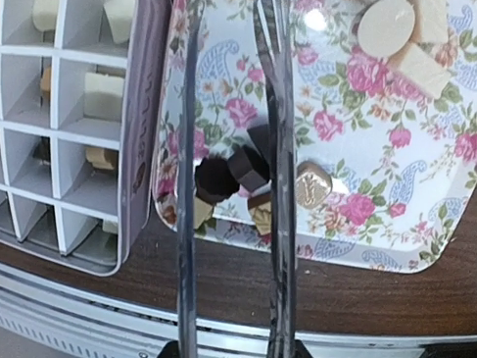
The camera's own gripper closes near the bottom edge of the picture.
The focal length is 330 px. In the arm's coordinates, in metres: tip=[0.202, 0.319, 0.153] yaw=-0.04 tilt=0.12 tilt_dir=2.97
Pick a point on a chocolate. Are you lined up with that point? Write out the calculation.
Chocolate: at (386, 23)
Going straight down, the gripper lands at: (256, 193)
Gap right in the picture ≈ 0.071 m
Gap up in the picture ≈ 0.102 m
Picture right, in the arm's axes = (cos(yaw), sin(yaw)) = (cos(-0.04), sin(-0.04)) = (0.999, -0.040)
Picture up, in the arm's axes = (-sin(yaw), cos(yaw)) = (0.040, 0.999)
Move = gap right · picture right + gap up · picture up = 0.071 · (0.999, -0.040) + 0.102 · (0.040, 0.999) = (0.075, 0.099) m
New position = tip + move = (0.202, 0.319) + (0.075, 0.099) = (0.277, 0.418) m
Length of the move = √(0.075² + 0.099²) = 0.124 m
Lined up (within 0.02 m)? 0.124 ≥ 0.02, so no
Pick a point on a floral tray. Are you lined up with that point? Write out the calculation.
Floral tray: at (459, 91)
Going straight down, the gripper lands at: (256, 193)
Gap right in the picture ≈ 0.133 m
Gap up in the picture ≈ 0.066 m
Picture right, in the arm's axes = (cos(yaw), sin(yaw)) = (cos(-0.04), sin(-0.04)) = (0.999, -0.040)
Picture up, in the arm's axes = (-sin(yaw), cos(yaw)) = (0.040, 0.999)
Move = gap right · picture right + gap up · picture up = 0.133 · (0.999, -0.040) + 0.066 · (0.040, 0.999) = (0.136, 0.061) m
New position = tip + move = (0.202, 0.319) + (0.136, 0.061) = (0.338, 0.380) m
Length of the move = √(0.136² + 0.061²) = 0.149 m
Lined up (within 0.02 m)? 0.149 ≥ 0.02, so no
